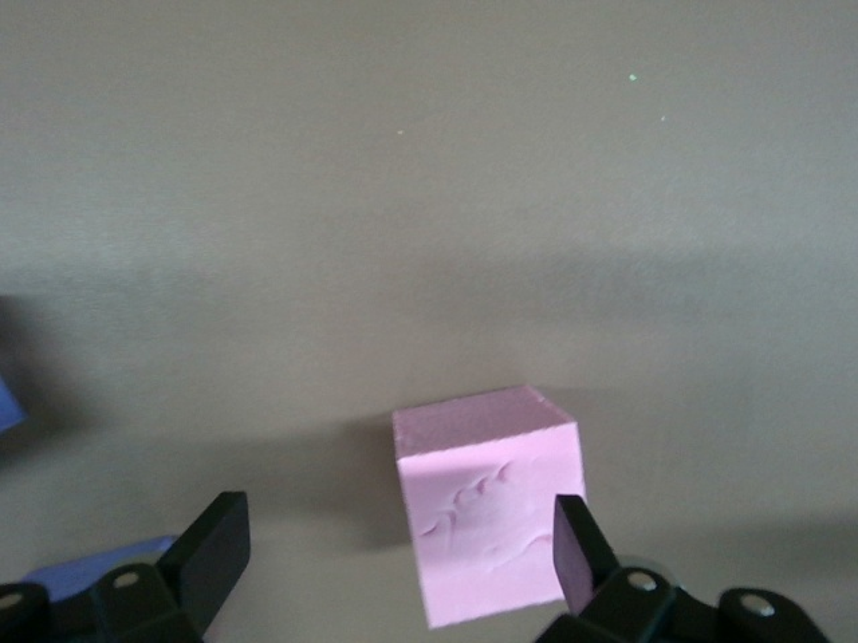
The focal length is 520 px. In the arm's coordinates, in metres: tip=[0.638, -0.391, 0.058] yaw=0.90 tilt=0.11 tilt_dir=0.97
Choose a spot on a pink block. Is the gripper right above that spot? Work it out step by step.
Pink block: pixel (487, 461)
Going straight down, the gripper lands at: (399, 515)
Error right in the image ≈ 0.030 m
Error up in the image ≈ 0.017 m
Image right, in the arm's axes = (cos(yaw), sin(yaw)) = (cos(0.90), sin(0.90)) = (0.622, 0.783)
Image up, in the arm's axes = (-sin(yaw), cos(yaw)) = (-0.783, 0.622)
Move = error right * image right + error up * image up = 0.030 * (0.622, 0.783) + 0.017 * (-0.783, 0.622) = (0.005, 0.034) m
New position = tip + move = (0.638, -0.391) + (0.005, 0.034) = (0.643, -0.357) m
Distance to move = sqrt(0.005^2 + 0.034^2) = 0.034 m
Lined up (within 0.02 m)? 0.034 >= 0.02, so no
